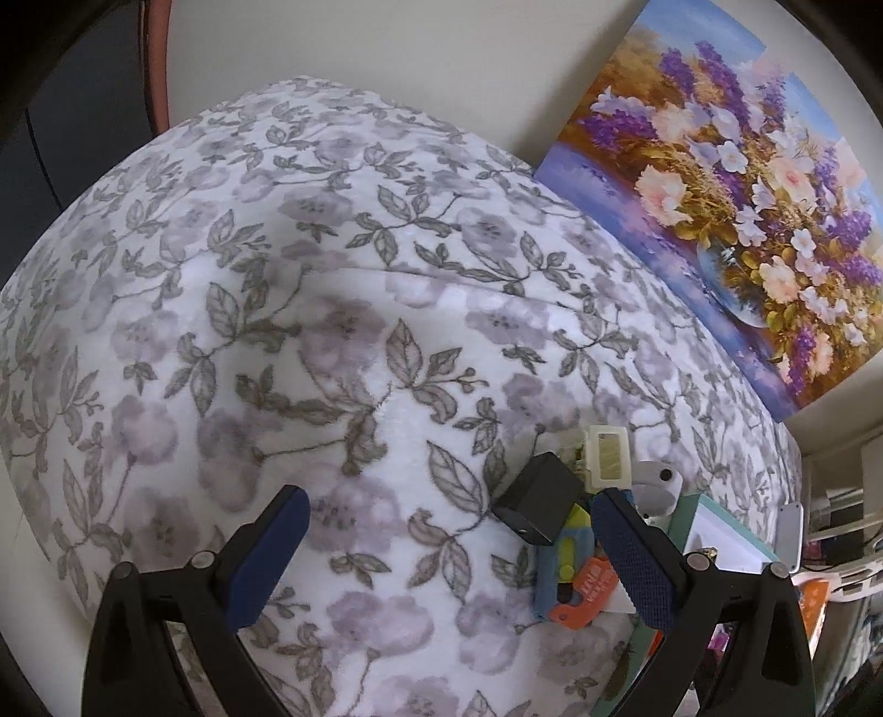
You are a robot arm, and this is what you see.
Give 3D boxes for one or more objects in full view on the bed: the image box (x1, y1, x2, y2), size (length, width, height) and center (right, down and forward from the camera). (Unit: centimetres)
black box: [492, 452, 584, 546], [5.3, 4.4, 2.8], [6.2, 9.2, 20.2] cm

